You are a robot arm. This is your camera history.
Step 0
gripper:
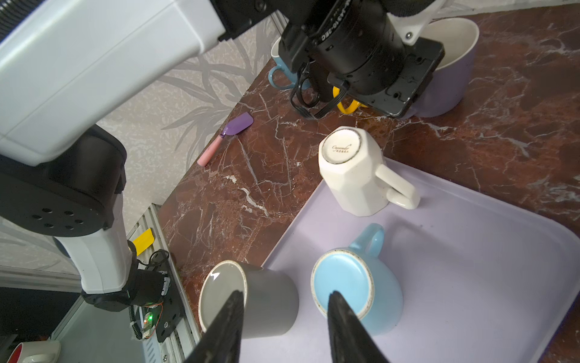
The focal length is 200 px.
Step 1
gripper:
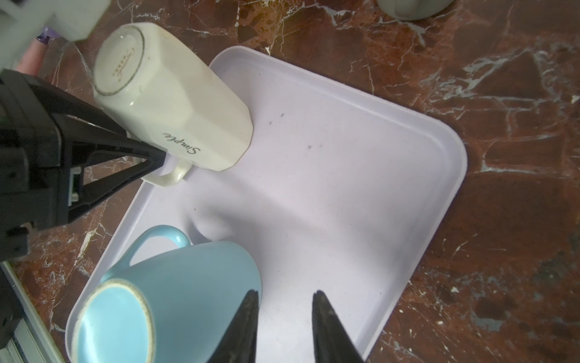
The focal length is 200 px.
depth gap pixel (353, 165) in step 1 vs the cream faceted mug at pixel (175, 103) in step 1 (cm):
4.3
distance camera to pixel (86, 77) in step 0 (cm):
12.5
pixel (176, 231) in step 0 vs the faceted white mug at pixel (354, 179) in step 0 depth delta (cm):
31.3
